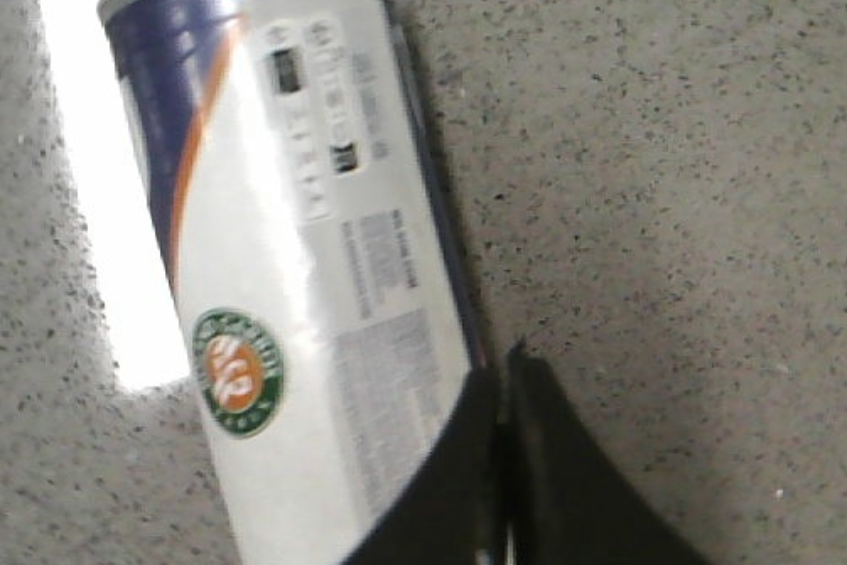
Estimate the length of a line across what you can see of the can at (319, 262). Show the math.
True span ≈ 6.7 cm
Opposite edges: (175, 299), (450, 230)
Span in the image = √((450 − 175)² + (299 − 230)²) = 284 px
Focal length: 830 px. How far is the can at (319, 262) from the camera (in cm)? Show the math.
Depth = focal length × true span / span in the image = 830 × 6.7 / 284 = 19.6 cm
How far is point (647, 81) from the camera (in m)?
0.286
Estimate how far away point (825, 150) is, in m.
0.302
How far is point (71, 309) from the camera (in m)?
0.241
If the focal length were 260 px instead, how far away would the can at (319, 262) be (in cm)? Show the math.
Depth = focal length × true span / span in the image = 260 × 6.7 / 284 = 6.1 cm
